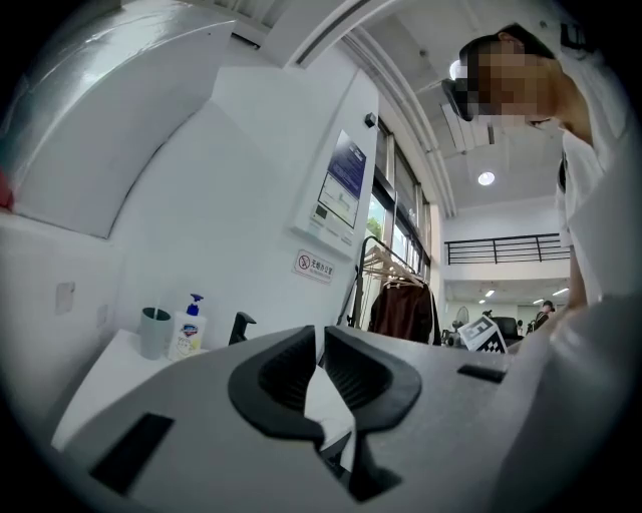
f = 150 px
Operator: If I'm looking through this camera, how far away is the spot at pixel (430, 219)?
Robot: About 415.8 cm.
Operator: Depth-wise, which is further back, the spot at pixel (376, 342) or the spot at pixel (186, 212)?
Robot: The spot at pixel (186, 212).
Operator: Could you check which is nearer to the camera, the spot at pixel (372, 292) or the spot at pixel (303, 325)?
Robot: The spot at pixel (303, 325).
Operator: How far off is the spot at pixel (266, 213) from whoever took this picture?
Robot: About 59.5 cm.
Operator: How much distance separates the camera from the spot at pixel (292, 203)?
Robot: About 67.7 cm.
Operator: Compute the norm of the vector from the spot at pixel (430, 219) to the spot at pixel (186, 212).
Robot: About 560.7 cm.
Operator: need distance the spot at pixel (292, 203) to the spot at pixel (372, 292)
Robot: About 125.1 cm.
